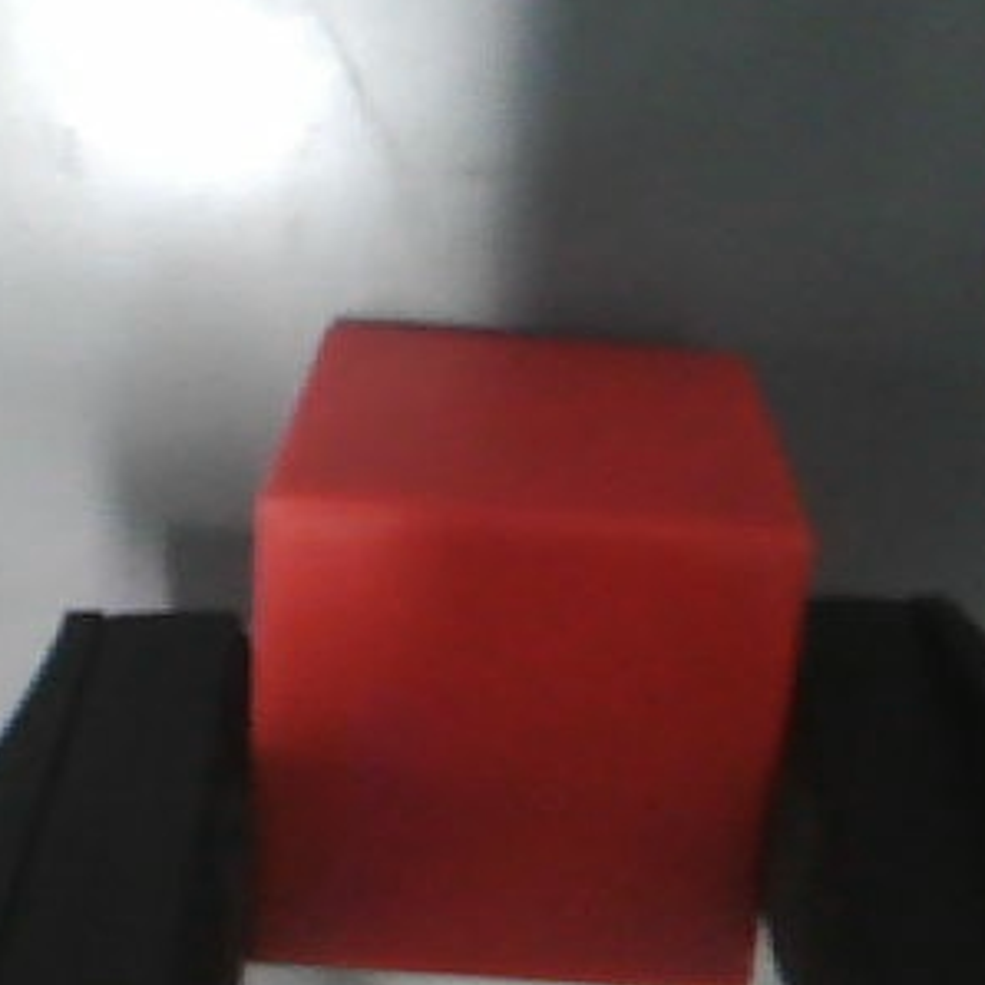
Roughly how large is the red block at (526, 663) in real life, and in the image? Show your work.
Real size ≈ 4.7 cm
Endpoints: (505, 973), (548, 340)
Size in pixels = √((548 - 505)² + (973 - 340)²) = 634 px
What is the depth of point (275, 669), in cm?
10.2
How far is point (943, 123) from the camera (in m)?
0.14
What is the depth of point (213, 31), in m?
0.13
